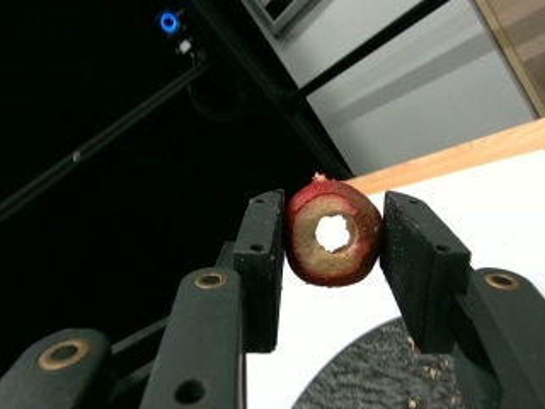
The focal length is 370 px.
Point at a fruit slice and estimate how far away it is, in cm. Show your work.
Position in the image: (327, 268)
Endpoints: (334, 181), (334, 285)
Size in the image = 285 - 181 = 104 px
True size ~ 3.0 cm
Depth = focal length * true size / size in the image = 370 * 3.0 / 104 = 10.7 cm
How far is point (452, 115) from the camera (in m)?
1.506
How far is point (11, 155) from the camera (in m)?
1.057
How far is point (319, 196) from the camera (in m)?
0.104
